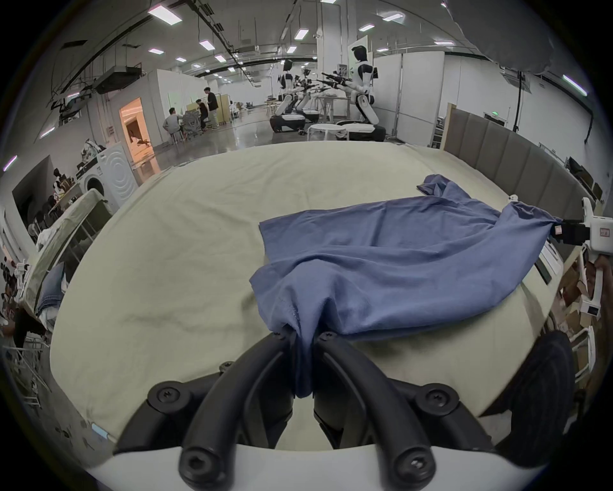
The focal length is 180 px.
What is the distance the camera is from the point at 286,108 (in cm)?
302.4

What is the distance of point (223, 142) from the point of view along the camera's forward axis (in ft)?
11.122

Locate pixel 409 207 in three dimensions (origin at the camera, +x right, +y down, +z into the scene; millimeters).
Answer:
(234, -87, 365)

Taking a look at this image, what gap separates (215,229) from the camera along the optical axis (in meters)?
0.364

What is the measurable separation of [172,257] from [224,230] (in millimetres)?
129

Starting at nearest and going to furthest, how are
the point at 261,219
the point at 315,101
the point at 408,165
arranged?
the point at 261,219 < the point at 408,165 < the point at 315,101

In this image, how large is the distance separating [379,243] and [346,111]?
530.6cm

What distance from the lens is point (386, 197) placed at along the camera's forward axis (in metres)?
0.437

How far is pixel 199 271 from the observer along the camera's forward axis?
11.22 inches

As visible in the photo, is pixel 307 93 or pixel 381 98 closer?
pixel 381 98

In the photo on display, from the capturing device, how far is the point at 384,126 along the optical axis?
10.081 ft

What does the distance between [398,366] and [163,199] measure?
0.775m

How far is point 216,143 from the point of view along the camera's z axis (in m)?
3.457

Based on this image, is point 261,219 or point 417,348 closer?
point 417,348

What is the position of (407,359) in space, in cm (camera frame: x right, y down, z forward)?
(12.7, 14.2, 17.7)

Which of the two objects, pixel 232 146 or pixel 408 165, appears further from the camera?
pixel 232 146

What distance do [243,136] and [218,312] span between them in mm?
4474

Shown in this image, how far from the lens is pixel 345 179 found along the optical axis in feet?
1.673

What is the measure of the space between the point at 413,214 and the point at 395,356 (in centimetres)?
28.7

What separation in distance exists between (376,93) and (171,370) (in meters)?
4.701

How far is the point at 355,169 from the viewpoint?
0.570m

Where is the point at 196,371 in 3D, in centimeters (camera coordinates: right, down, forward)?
(-14.3, 16.2, 17.0)

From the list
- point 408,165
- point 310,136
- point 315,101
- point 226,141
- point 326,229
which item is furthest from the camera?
point 315,101
